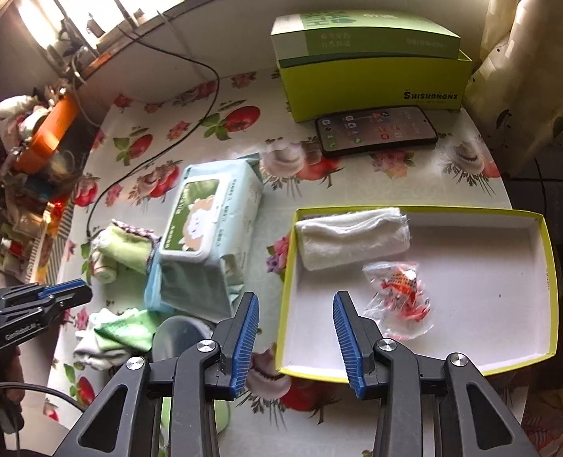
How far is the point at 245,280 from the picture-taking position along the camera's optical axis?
0.26 m

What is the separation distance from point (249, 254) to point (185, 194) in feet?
0.32

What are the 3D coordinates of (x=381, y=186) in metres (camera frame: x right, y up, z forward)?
(0.114, 0.049, 0.262)

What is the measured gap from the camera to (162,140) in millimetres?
428

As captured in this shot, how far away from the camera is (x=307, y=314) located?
0.22 m

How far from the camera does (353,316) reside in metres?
0.10

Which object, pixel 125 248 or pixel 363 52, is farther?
pixel 125 248

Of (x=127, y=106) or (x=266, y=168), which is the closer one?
(x=266, y=168)

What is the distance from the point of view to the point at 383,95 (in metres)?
0.28

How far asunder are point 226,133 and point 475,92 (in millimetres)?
422

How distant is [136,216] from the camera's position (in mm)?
356

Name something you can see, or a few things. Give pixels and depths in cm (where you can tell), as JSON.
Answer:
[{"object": "phone", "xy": [376, 129], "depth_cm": 28.7}, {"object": "rolled white cloth", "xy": [352, 236], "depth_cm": 21.4}, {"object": "green-yellow carton", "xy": [374, 73], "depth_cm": 25.5}, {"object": "yellow-rimmed open box", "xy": [548, 280]}]

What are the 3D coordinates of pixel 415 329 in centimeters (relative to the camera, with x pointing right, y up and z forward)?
(11.4, -8.6, 17.3)

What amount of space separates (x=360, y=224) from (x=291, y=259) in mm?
71

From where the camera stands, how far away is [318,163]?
0.30 metres

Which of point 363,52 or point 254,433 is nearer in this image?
point 254,433

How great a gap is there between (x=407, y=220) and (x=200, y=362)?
8.61 inches

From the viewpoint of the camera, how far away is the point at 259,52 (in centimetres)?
39.0
